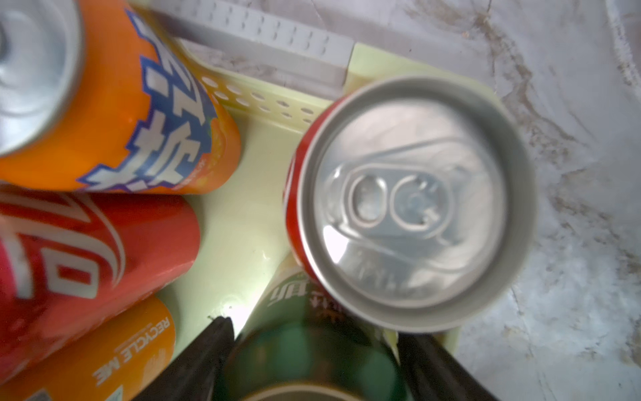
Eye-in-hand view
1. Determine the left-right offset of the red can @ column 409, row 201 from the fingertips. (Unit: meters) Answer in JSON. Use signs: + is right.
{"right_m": 0.021}
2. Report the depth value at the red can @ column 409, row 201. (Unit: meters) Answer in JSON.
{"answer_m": 0.051}
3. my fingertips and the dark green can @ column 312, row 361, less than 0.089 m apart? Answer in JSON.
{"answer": true}
